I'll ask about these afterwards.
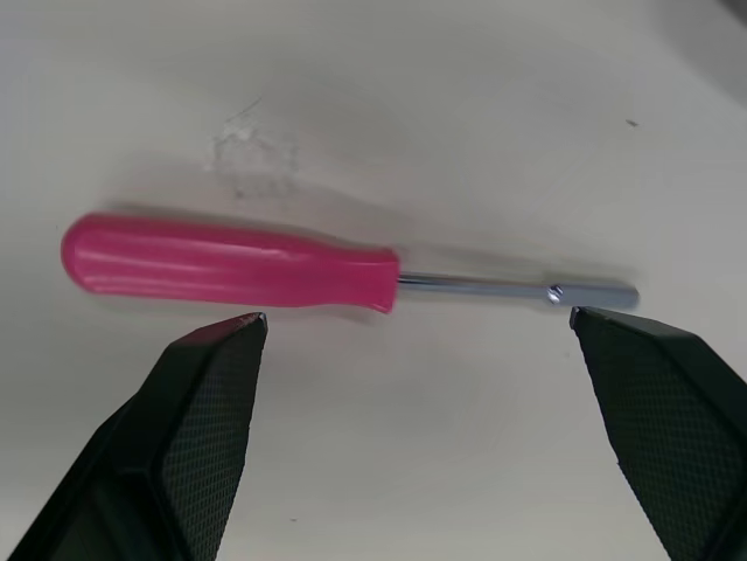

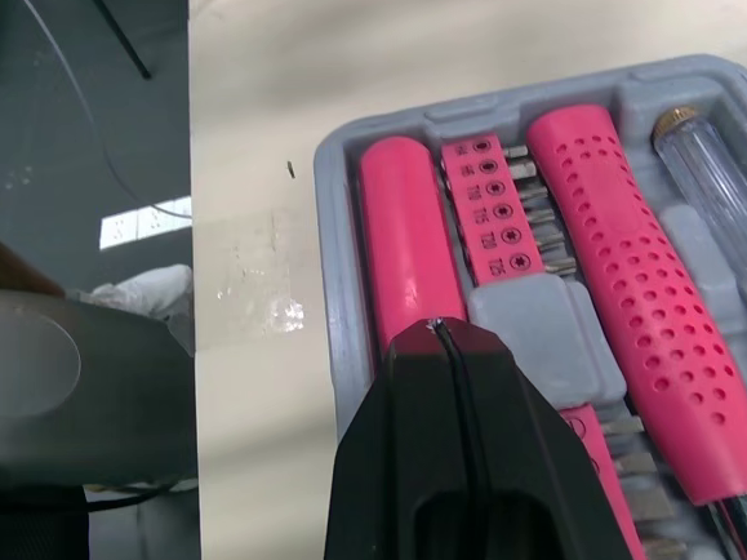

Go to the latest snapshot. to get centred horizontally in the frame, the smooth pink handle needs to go left.
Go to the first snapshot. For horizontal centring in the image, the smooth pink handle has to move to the right.
